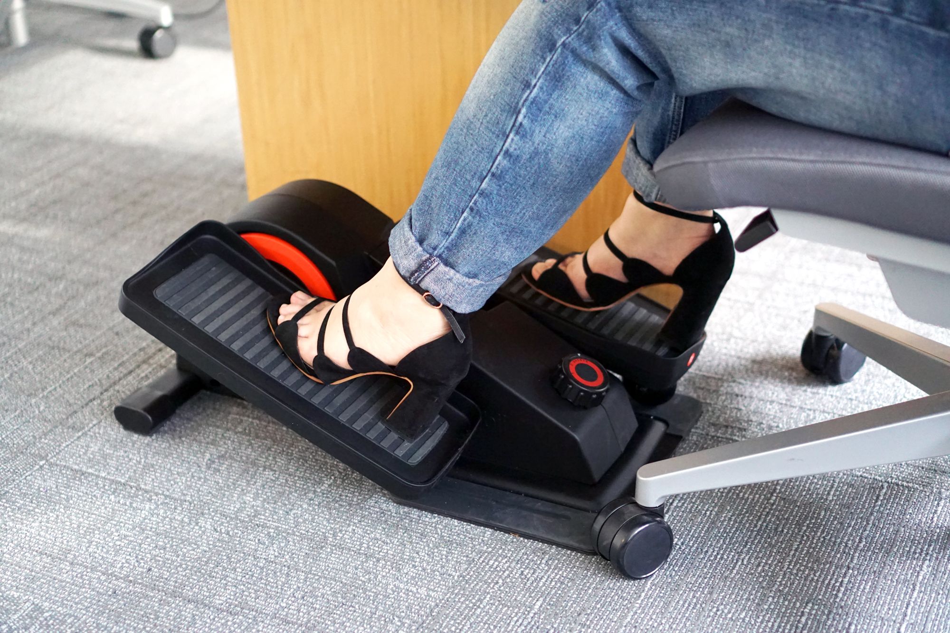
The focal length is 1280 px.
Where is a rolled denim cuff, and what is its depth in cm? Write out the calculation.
Pixel: (437, 272)
Edge pixels: (389, 240), (483, 304)
Size in the image = √((483 − 389)² + (304 − 240)²) = 114 px
Physical size ≈ 11.1 cm
Depth = focal length × physical size / size in the image = 1280 × 11.1 / 114 = 124.6 cm
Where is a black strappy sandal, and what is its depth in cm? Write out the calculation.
Pixel: (643, 275)
Edge pixels: (531, 286), (730, 275)
Size in the image = √((730 − 531)² + (286 − 275)²) = 199 px
Physical size ≈ 22.7 cm
Depth = focal length × physical size / size in the image = 1280 × 22.7 / 199 = 146.0 cm
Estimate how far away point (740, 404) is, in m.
1.58
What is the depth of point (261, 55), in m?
1.73
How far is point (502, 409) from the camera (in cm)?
140.0
